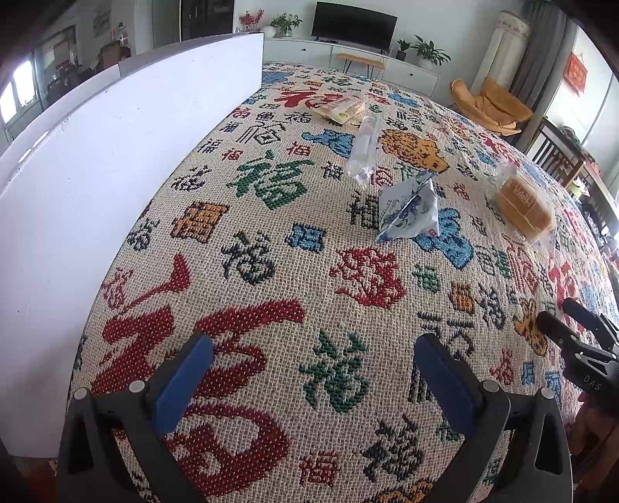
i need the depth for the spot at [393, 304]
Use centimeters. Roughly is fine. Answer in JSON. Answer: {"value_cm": 13}
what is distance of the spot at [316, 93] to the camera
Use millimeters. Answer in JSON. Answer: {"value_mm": 297}
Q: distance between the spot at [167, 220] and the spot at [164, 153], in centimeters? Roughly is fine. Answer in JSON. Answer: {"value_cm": 6}
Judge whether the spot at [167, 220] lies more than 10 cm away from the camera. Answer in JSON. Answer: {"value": true}
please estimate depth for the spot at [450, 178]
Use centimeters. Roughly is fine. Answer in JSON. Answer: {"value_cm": 22}
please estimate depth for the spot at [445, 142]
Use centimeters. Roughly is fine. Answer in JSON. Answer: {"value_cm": 28}
